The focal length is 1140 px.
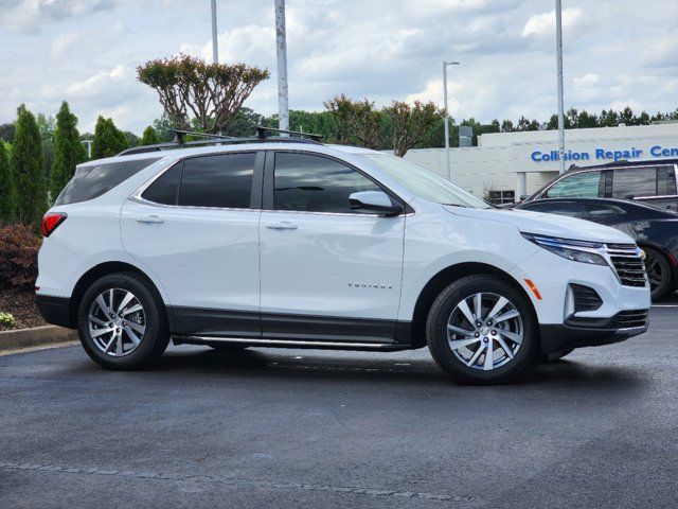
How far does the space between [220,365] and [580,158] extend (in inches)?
2292

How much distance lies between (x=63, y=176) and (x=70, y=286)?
70.6 ft

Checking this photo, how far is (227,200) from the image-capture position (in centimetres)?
923

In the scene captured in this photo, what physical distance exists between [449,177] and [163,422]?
7098cm

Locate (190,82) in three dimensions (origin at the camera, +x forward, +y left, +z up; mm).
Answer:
(38188, 5002, 5785)

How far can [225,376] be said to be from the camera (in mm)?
9297

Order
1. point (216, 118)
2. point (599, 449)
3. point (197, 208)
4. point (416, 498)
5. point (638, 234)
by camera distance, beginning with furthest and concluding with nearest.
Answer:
1. point (216, 118)
2. point (638, 234)
3. point (197, 208)
4. point (599, 449)
5. point (416, 498)

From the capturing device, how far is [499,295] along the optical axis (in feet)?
27.2

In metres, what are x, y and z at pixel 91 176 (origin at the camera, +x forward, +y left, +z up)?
(9.91, 2.16, 0.68)

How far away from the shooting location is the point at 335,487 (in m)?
5.60

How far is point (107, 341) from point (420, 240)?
114 inches

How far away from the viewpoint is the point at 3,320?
1210cm

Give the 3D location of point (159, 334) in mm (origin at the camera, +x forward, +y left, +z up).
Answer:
(9297, 1469, -654)

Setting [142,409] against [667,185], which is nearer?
[142,409]

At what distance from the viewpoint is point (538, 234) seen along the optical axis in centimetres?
827

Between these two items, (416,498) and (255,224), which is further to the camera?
(255,224)

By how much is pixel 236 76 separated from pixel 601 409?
31792mm

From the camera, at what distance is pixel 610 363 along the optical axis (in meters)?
9.55

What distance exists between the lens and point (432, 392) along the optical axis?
827 centimetres

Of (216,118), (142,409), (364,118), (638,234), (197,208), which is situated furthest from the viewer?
(364,118)

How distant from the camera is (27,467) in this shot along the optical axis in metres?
6.17

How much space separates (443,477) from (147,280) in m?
4.35

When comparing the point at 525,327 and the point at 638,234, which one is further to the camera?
the point at 638,234
